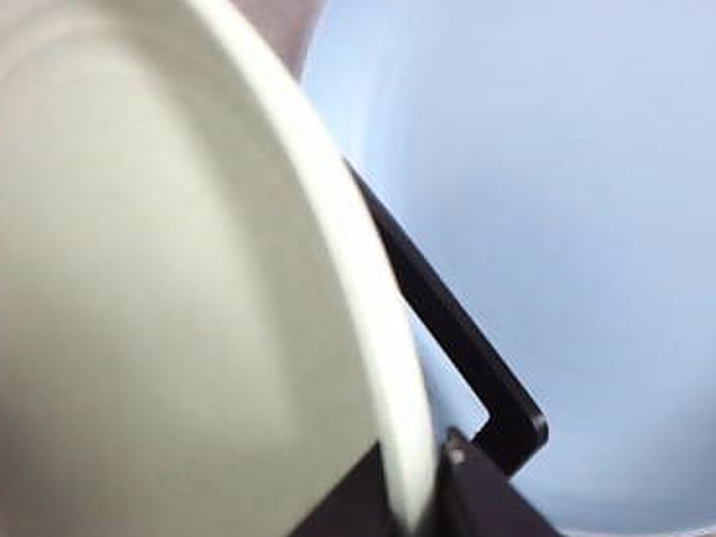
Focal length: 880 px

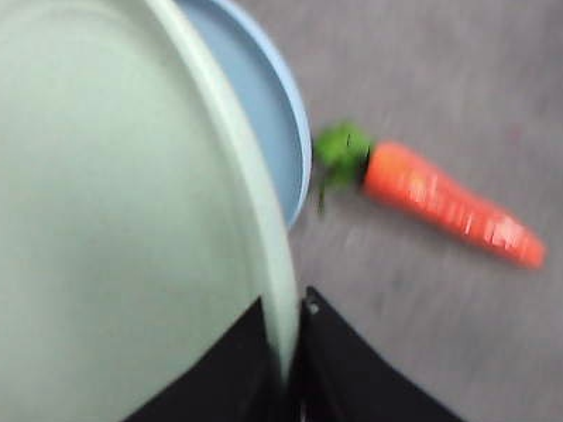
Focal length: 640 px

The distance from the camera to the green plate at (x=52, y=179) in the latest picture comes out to 0.19 m.
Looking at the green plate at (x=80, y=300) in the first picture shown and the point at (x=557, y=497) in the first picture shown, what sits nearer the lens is the green plate at (x=80, y=300) in the first picture shown.
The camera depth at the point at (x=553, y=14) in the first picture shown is 0.25 m.
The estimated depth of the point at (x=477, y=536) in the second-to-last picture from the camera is 0.09 m.
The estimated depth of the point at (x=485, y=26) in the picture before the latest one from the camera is 0.27 m.
